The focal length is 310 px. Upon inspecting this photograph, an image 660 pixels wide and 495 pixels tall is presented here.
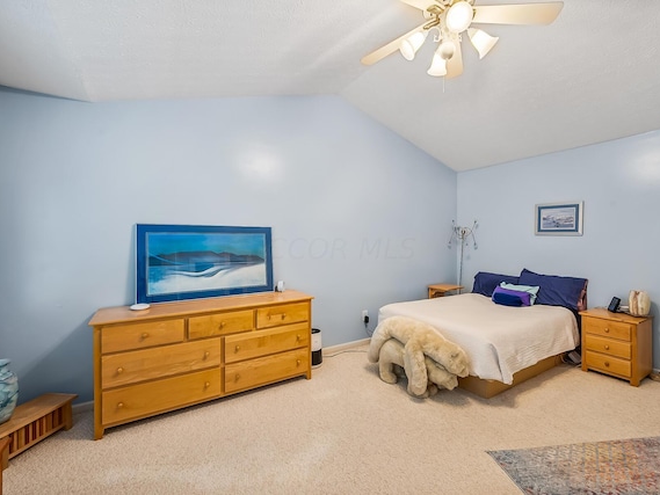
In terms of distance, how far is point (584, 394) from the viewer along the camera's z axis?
2625 mm

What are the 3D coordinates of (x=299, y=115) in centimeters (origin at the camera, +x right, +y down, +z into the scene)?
(-32, -146, 347)

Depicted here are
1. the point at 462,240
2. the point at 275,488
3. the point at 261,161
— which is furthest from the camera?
the point at 462,240

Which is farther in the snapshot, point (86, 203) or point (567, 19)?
point (86, 203)

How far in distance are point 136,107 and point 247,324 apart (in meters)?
2.05

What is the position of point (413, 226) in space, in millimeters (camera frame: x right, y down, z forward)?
(1203, -300, 4430)

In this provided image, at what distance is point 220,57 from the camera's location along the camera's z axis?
7.75 feet

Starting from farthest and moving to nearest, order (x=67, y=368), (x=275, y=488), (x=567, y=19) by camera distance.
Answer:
(x=67, y=368), (x=567, y=19), (x=275, y=488)

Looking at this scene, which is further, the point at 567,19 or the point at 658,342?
the point at 658,342

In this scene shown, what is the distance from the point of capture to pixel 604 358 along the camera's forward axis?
2.90 meters

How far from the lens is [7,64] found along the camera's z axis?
199 cm

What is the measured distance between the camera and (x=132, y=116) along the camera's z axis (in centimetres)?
267

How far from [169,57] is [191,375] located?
2314mm

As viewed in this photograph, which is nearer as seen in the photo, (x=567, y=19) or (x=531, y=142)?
(x=567, y=19)

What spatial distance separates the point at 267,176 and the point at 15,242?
2001 mm

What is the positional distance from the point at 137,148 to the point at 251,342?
189 cm

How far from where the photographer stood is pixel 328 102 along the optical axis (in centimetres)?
366

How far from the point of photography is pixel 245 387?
8.73 feet

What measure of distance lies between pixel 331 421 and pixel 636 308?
300 centimetres

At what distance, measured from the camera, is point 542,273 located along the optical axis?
3872mm

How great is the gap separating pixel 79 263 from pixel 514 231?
4787 millimetres

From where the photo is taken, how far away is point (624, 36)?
214cm

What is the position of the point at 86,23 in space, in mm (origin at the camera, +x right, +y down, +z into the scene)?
(-1319, -1217, 1751)
